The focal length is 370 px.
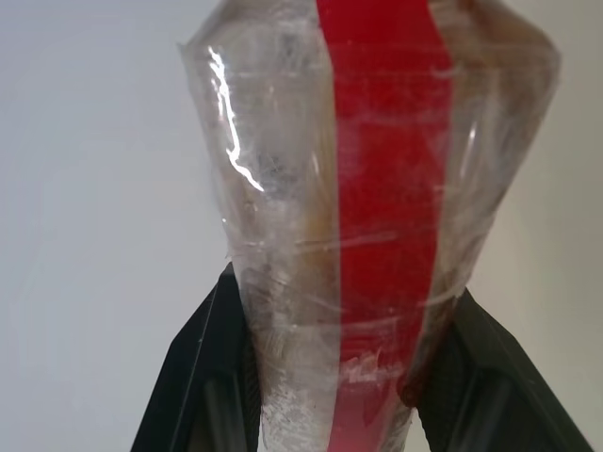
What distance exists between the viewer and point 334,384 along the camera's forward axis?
2.56 inches

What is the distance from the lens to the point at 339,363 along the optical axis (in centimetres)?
6.2

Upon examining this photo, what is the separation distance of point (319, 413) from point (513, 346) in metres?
0.04

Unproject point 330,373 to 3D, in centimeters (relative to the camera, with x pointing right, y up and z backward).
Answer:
(0.5, -2.5, -6.4)

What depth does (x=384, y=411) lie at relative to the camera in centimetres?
7.0

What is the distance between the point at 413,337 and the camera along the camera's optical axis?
6.2 cm

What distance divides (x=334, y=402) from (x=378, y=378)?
1.0 centimetres

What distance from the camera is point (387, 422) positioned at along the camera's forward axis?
72 millimetres

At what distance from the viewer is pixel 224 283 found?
0.230 ft

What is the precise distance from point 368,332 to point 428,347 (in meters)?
0.01

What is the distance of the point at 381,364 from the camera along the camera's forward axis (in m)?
0.06

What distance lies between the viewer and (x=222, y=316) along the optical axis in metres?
0.07

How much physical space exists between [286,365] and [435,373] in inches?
1.10

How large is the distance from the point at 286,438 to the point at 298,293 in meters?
0.04

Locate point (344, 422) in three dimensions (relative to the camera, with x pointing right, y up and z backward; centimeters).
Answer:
(0.8, -3.8, -7.2)

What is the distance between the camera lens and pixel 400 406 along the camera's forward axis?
71 mm

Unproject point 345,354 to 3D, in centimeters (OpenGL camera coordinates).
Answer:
(0.7, -2.1, -6.2)
